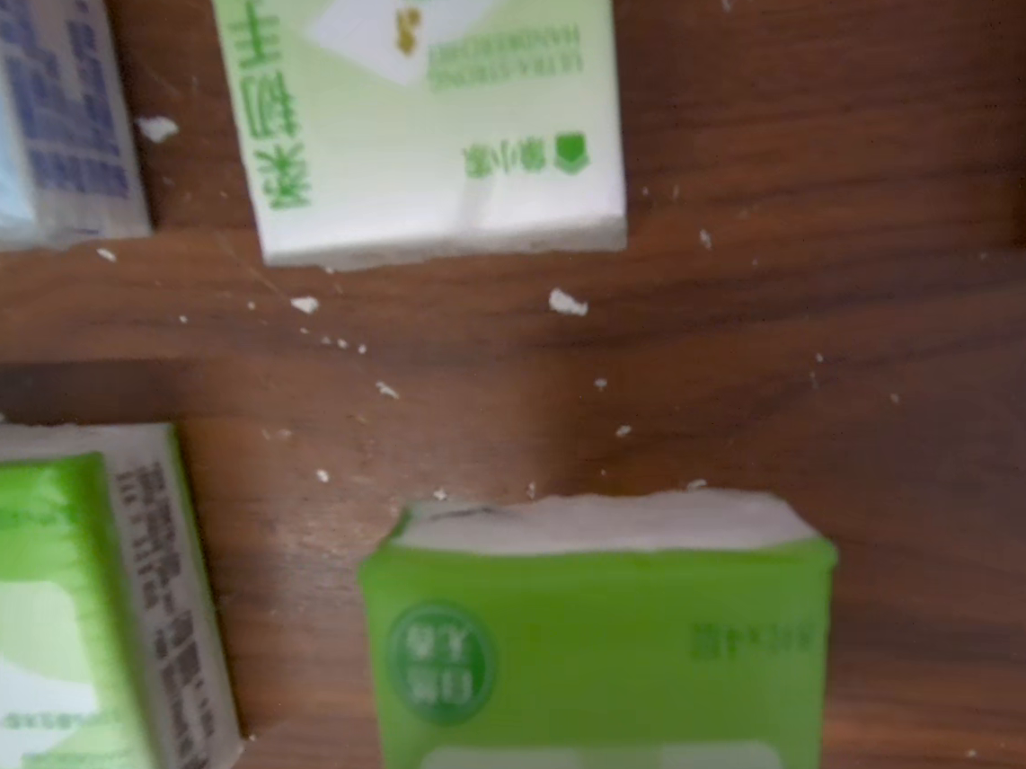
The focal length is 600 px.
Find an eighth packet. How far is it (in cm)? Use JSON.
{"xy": [602, 651], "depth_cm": 6.8}
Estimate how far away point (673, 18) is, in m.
0.103
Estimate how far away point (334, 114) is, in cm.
8.5
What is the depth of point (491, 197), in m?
0.086
